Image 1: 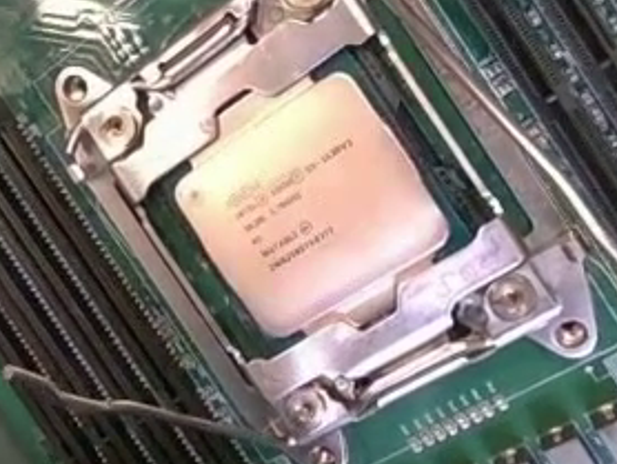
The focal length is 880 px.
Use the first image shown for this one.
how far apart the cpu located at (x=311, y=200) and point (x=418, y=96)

2.8 cm

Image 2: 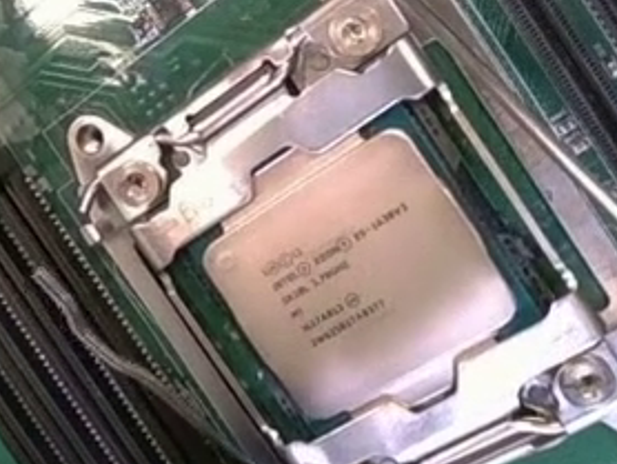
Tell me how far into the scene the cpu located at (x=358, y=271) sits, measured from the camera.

15.4 cm

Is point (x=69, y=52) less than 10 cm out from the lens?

Nope

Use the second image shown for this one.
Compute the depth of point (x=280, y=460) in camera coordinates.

16.8 cm

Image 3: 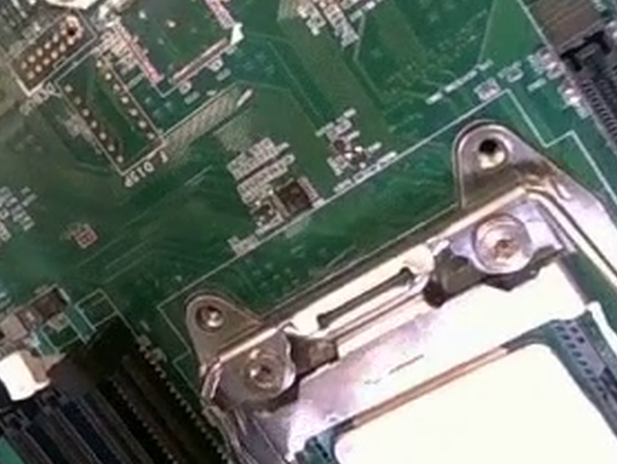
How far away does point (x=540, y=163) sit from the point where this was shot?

14.4 cm

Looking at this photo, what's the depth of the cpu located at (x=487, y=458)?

15.4 cm

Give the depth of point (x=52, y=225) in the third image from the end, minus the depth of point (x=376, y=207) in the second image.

3.5 cm

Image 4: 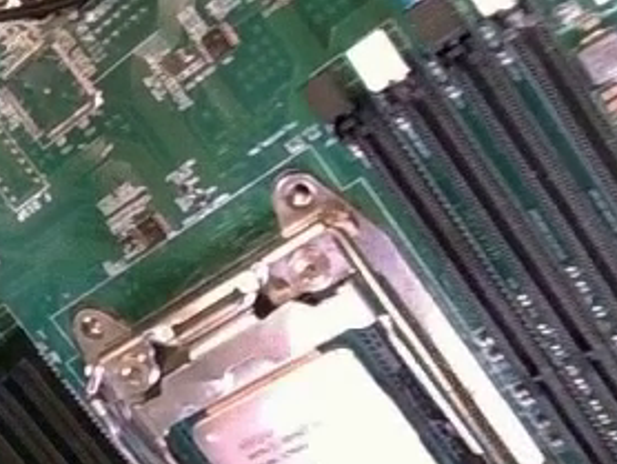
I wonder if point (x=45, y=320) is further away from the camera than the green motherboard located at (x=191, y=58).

Yep

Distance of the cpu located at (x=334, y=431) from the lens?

18.3 cm

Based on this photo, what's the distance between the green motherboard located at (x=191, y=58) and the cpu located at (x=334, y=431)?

8.1 cm

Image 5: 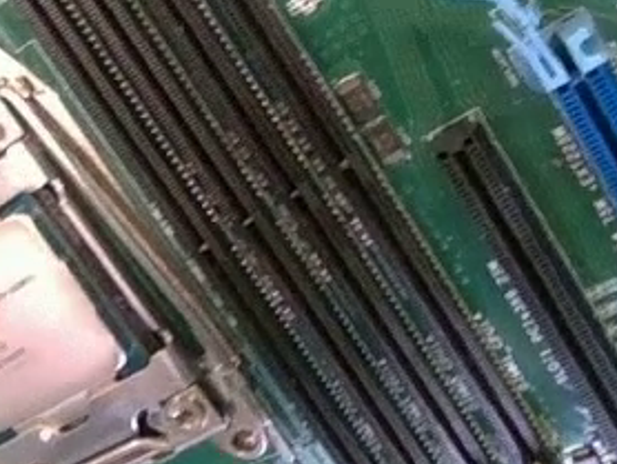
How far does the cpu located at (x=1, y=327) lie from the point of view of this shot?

17.3 cm

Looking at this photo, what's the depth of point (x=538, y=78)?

14.0 cm

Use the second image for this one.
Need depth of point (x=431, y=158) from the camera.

15.0 cm

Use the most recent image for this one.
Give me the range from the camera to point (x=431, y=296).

16.5 cm

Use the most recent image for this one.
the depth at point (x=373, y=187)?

15.8 cm

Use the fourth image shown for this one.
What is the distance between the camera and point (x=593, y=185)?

16.4 cm

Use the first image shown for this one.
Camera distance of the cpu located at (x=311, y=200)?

17.2 cm

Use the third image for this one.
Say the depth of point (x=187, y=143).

15.2 cm

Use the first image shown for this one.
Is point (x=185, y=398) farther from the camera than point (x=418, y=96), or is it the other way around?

Point (x=185, y=398)

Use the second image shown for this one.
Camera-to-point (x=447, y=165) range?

15.0 cm

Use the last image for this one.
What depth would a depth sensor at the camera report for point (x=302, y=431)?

18.3 cm

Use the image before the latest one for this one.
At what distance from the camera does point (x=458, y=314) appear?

17.6 cm

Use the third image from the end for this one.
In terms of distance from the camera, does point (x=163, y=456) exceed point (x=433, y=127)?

Yep

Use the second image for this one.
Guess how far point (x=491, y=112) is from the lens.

15.0 cm

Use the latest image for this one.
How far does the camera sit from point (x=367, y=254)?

16.6 cm

